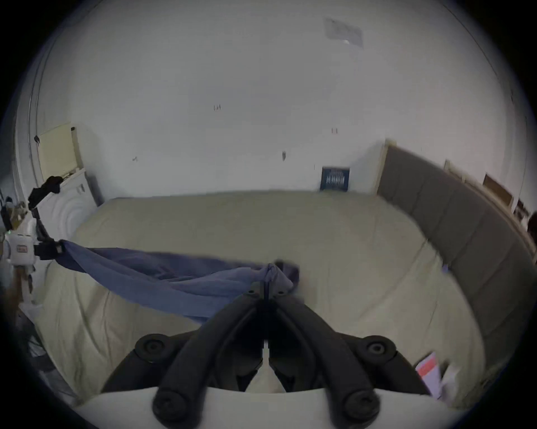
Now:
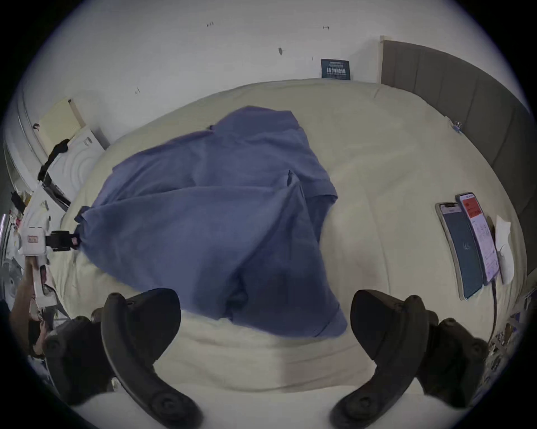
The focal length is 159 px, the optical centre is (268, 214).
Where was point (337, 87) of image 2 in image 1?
[338, 246]
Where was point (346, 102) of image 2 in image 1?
[344, 277]
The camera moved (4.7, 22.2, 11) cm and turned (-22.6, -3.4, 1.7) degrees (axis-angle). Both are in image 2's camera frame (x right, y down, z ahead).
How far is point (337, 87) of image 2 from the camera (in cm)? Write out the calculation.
Same point in image 1: (338, 246)
Lens distortion: too large to triangulate
Depth by eye: about 26.9 cm
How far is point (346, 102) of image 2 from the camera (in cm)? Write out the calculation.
Same point in image 1: (344, 277)
Lens distortion: too large to triangulate
Depth by eye: about 23.1 cm
